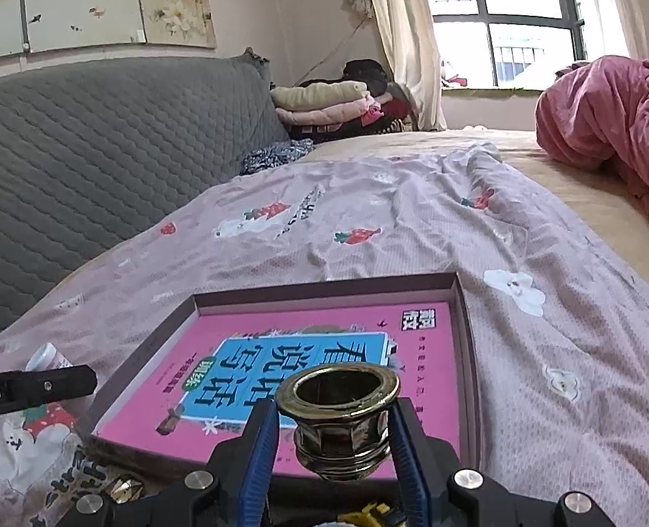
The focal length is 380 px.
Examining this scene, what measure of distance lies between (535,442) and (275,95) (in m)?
2.058

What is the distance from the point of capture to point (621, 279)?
0.338 m

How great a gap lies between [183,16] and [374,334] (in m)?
1.919

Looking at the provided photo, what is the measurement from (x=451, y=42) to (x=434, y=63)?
1020mm

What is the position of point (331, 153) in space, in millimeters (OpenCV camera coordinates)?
(25, -450, 1478)

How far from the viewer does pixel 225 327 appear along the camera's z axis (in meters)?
0.398

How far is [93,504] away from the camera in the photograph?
0.186 feet

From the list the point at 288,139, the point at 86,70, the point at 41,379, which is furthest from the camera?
the point at 288,139

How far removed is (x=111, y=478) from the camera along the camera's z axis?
0.221 meters

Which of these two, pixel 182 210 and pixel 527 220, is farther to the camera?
pixel 182 210

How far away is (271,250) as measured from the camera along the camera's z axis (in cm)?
58.3

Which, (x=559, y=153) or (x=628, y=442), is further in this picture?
(x=559, y=153)

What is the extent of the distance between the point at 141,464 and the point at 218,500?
203mm

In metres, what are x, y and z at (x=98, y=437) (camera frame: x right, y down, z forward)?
(-0.173, 0.125, 0.221)

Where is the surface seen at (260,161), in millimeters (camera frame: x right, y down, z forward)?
(-267, -426, 1501)

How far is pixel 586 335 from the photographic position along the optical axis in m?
0.266

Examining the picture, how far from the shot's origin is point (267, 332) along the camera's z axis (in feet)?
1.220

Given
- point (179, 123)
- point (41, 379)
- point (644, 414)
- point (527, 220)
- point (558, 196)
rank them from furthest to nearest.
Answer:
1. point (179, 123)
2. point (558, 196)
3. point (527, 220)
4. point (644, 414)
5. point (41, 379)

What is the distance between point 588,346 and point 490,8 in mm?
3701

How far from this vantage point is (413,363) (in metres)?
0.282

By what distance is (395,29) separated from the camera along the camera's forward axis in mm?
2283

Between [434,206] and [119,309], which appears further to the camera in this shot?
[434,206]

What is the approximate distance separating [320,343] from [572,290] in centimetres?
25.6
